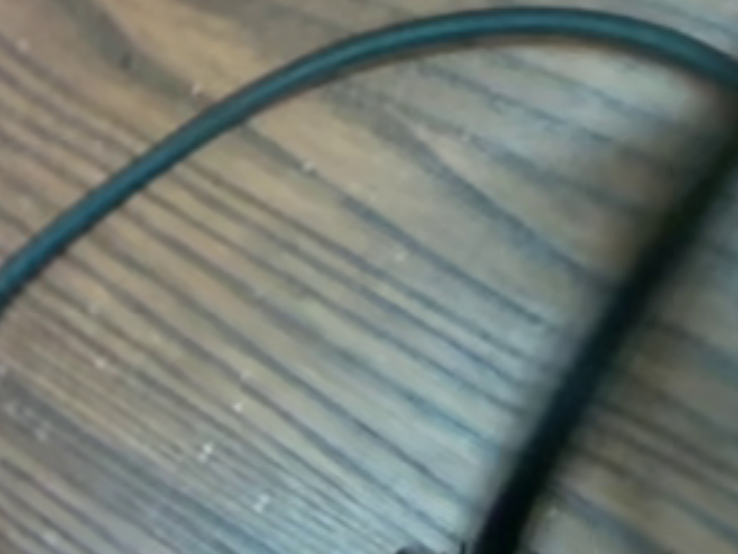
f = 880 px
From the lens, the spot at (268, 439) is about 5.9 in away.
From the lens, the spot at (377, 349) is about 5.7 in away.
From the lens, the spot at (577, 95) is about 5.3 in away.
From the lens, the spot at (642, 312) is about 5.1 in away.
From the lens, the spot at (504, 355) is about 5.4 in away.
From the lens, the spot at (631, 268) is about 5.1 in away.
